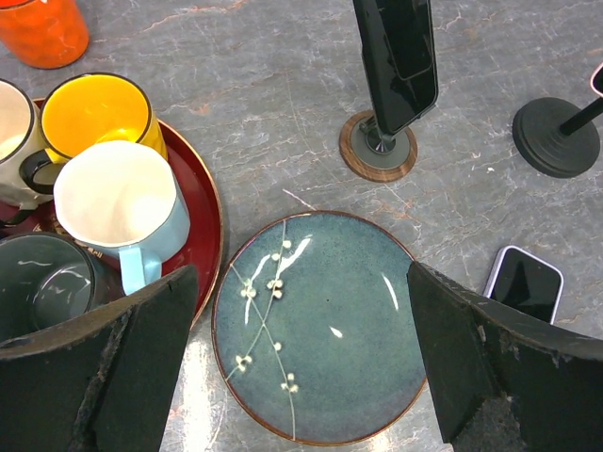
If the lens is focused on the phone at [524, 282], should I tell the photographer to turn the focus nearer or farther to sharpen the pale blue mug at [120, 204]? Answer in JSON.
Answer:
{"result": "nearer"}
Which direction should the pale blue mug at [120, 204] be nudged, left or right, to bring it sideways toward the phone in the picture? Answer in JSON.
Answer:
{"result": "right"}
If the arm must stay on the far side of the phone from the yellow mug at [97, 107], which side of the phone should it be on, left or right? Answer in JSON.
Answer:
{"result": "right"}
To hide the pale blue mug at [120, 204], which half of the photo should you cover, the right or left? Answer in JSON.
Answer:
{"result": "left"}
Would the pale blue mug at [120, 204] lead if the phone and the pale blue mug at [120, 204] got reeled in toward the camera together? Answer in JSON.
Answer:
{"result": "yes"}
